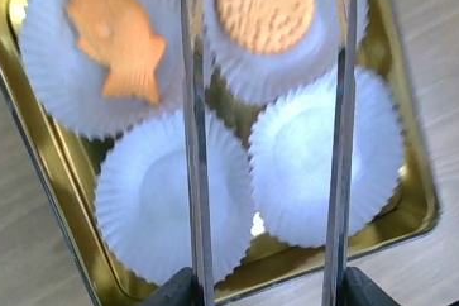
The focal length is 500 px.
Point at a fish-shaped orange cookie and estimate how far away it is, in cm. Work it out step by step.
Position in the image: (111, 34)
Edges: (87, 56), (149, 24)
Size in the image = √((149 - 87)² + (56 - 24)²) = 70 px
Real size ≈ 3.3 cm
Depth = focal length · real size / size in the image = 500 · 3.3 / 70 = 23.6 cm
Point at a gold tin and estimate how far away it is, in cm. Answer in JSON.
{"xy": [56, 165], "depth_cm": 22.9}
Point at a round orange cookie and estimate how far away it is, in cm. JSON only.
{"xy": [264, 0], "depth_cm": 24.2}
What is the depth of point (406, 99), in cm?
23.5
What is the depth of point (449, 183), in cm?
29.4
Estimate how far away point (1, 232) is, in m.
0.26
